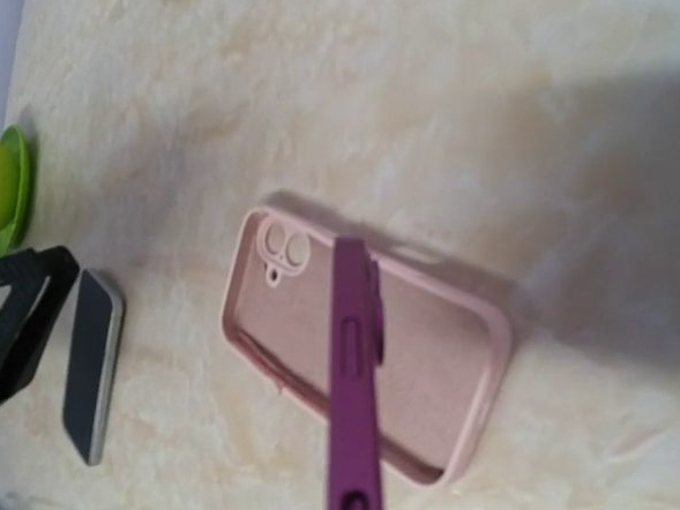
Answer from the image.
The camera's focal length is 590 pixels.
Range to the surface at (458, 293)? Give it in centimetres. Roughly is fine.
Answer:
22
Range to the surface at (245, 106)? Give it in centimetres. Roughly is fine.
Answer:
32
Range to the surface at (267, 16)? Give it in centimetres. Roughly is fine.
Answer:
32
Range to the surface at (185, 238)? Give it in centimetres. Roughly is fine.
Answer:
35
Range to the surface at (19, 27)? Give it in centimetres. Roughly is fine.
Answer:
75
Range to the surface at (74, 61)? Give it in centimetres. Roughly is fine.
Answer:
53
